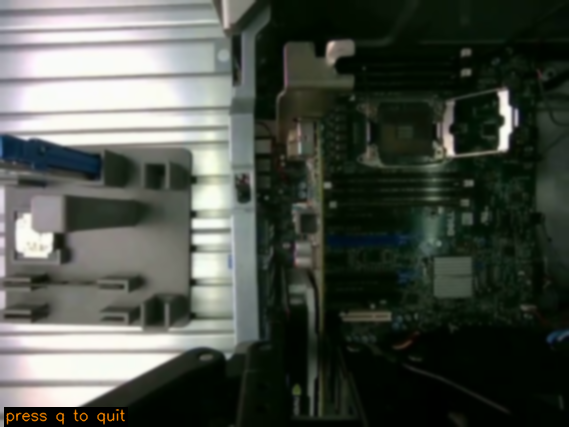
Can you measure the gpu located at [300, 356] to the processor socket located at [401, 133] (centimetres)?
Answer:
30.6 centimeters
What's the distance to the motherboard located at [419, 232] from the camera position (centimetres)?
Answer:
38.2 centimeters
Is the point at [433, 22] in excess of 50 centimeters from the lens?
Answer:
No
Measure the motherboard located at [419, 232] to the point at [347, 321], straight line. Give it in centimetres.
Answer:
12.5 centimeters
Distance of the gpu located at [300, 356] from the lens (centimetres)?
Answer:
13.6 centimeters
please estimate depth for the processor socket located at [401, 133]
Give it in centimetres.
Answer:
37.8 centimeters
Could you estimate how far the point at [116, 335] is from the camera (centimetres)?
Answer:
41.6 centimeters
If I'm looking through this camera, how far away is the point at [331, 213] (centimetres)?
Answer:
38.3 centimeters
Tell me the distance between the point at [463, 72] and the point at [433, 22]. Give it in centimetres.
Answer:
6.4 centimeters
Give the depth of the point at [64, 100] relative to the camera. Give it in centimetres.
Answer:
41.1 centimeters
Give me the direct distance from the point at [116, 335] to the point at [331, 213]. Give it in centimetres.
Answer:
29.3 centimeters
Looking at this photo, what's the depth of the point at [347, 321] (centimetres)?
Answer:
38.1 centimeters
